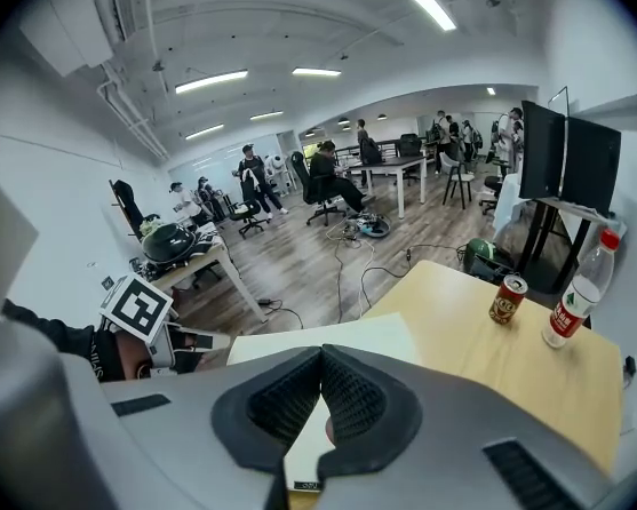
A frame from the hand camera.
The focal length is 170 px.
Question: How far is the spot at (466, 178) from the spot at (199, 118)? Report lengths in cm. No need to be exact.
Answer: approximately 673 cm

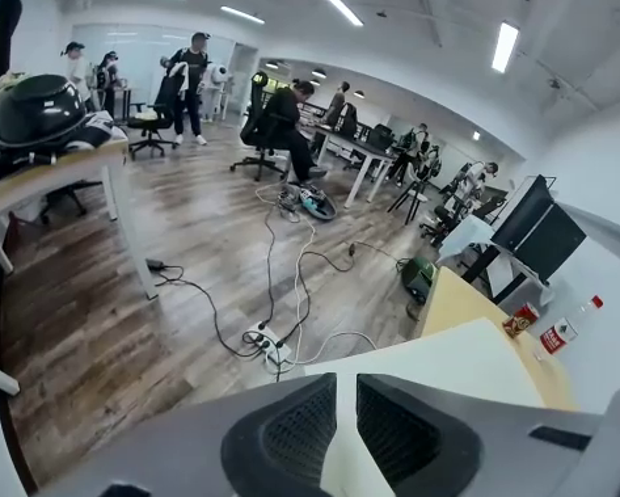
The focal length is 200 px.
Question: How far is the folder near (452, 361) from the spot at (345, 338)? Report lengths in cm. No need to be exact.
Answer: approximately 92 cm

